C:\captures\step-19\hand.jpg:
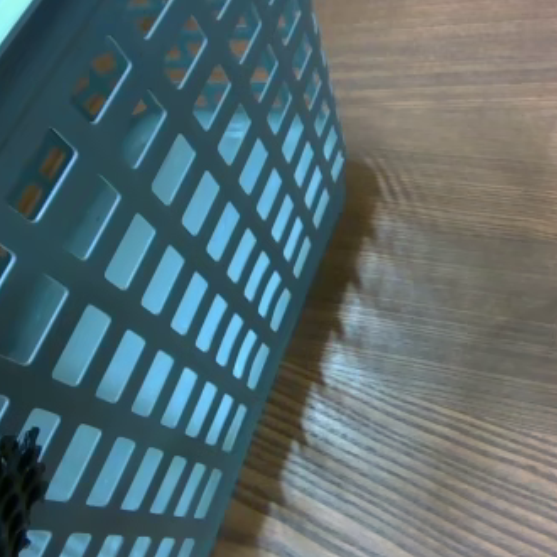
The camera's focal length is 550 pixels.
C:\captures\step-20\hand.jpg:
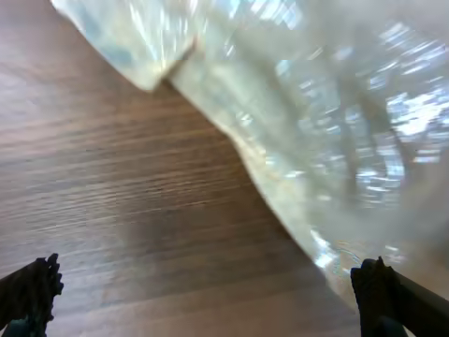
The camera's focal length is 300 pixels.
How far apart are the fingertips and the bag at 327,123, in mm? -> 89 millimeters
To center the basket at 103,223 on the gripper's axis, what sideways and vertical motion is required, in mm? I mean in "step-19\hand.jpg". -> left by 67 millimeters, up by 7 millimeters
